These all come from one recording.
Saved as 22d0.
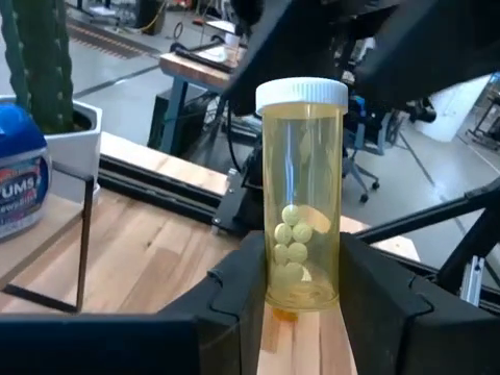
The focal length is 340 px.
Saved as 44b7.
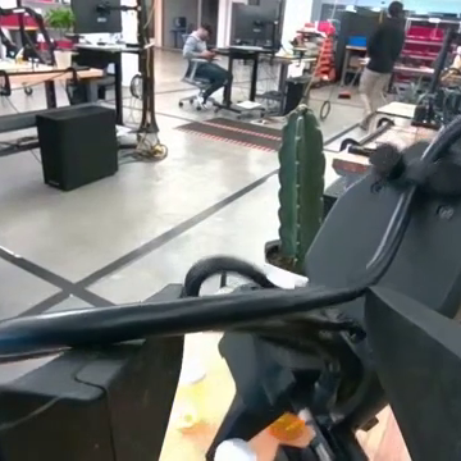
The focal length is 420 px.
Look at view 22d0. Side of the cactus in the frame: left.
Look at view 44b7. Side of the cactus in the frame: right.
